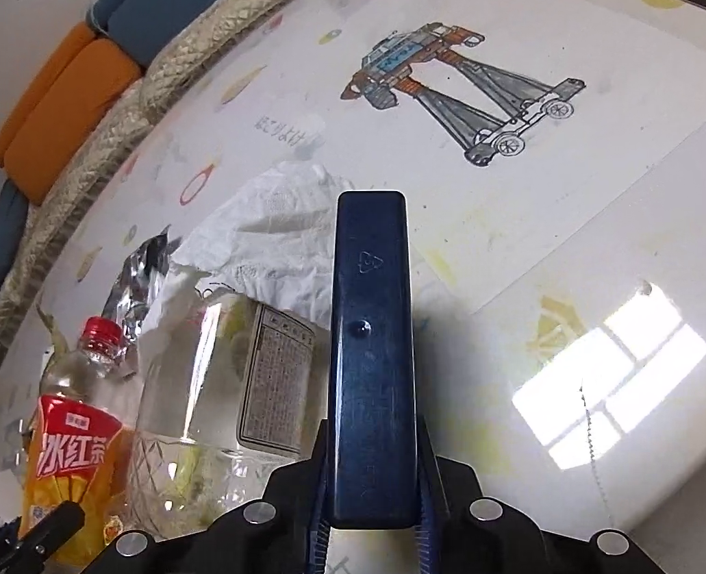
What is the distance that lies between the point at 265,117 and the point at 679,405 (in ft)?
1.14

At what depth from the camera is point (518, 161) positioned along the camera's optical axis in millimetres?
176

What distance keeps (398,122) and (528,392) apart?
17.1 centimetres

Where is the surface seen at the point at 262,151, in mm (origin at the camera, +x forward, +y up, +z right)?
(306, 105, -69)

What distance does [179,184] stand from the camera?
1.227 ft

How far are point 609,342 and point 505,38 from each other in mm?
208

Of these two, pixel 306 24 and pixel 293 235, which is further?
pixel 306 24

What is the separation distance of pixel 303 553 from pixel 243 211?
0.13m

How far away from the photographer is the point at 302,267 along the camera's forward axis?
0.505 ft

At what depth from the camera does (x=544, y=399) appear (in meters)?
0.13

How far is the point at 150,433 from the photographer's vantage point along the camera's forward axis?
135 millimetres

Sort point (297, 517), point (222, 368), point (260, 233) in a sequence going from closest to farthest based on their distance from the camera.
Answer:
point (297, 517) < point (222, 368) < point (260, 233)

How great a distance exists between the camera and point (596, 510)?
0.329 ft

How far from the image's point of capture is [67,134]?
1341 mm

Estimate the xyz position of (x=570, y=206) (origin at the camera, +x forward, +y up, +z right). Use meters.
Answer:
(0.152, 0.034, 0.087)

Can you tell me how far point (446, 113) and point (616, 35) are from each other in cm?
12.1

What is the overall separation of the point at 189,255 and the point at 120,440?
147 millimetres

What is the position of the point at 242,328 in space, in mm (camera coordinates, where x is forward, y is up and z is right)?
(138, -13, -37)

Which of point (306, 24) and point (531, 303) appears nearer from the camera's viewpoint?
point (531, 303)

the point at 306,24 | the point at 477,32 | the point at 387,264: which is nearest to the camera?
the point at 387,264

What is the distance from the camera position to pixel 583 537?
9.8 centimetres

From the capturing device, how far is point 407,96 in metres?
0.24

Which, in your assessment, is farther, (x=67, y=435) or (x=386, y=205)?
(x=67, y=435)
